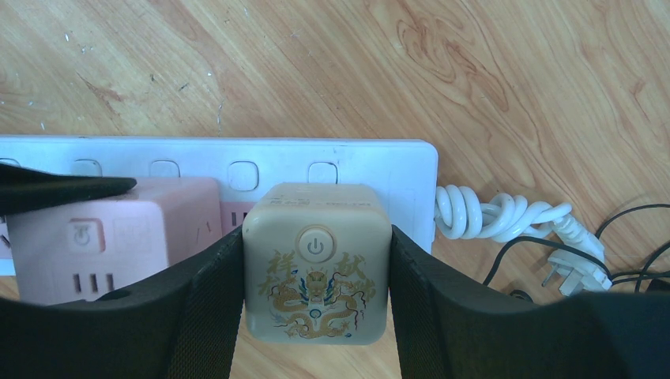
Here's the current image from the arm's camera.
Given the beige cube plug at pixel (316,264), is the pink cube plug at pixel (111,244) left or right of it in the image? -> Left.
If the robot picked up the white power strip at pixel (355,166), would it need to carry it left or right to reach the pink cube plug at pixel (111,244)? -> Left.
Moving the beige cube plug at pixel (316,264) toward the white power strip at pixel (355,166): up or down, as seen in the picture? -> Up.
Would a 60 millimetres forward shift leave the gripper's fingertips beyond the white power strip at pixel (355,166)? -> Yes.
